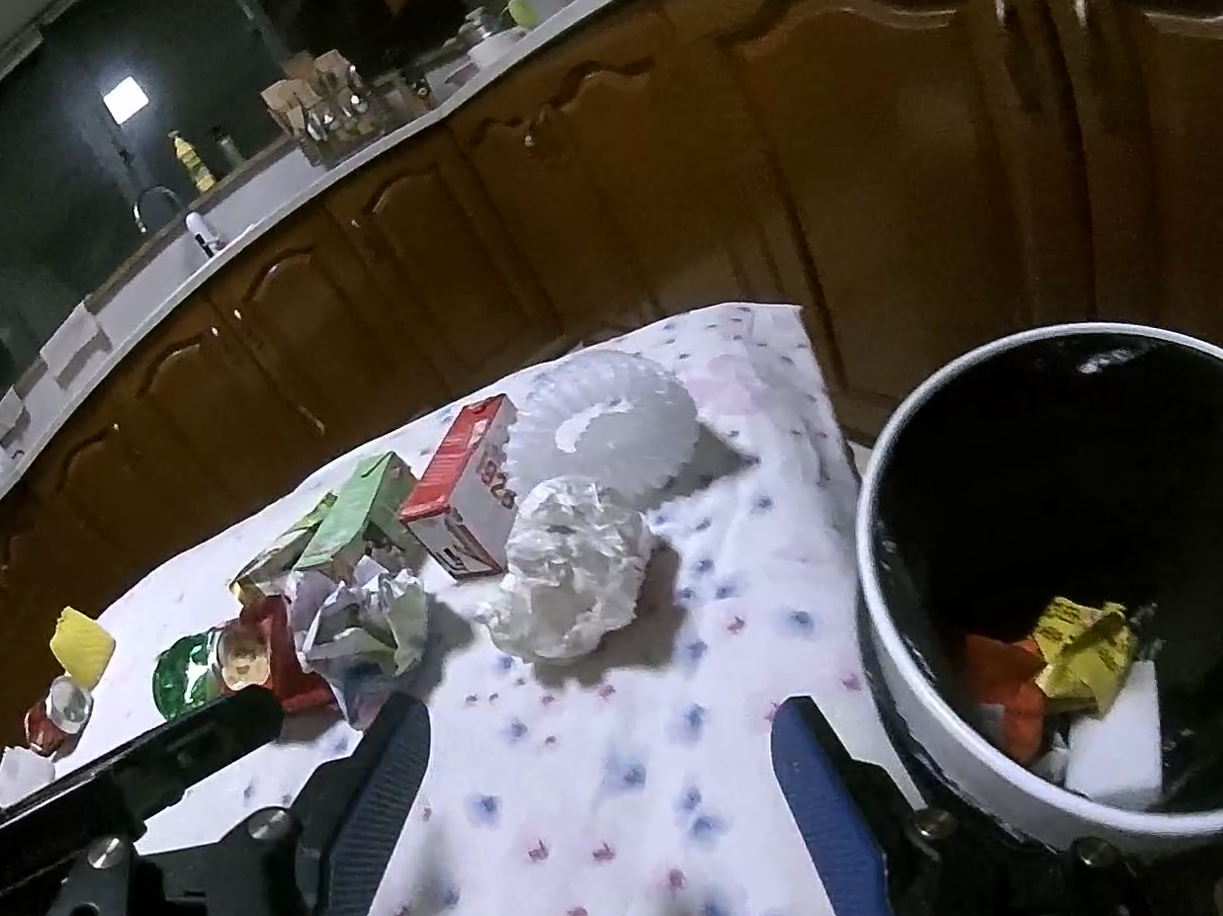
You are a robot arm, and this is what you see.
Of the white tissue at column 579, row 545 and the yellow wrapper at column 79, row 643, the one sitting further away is the yellow wrapper.
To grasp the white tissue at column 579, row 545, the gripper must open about 5 centimetres.
